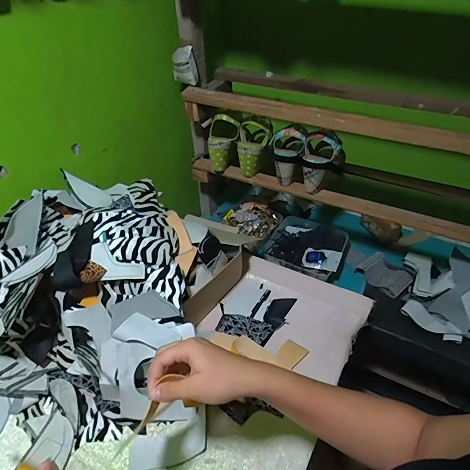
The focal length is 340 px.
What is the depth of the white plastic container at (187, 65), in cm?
83.3
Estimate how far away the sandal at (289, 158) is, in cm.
83.0
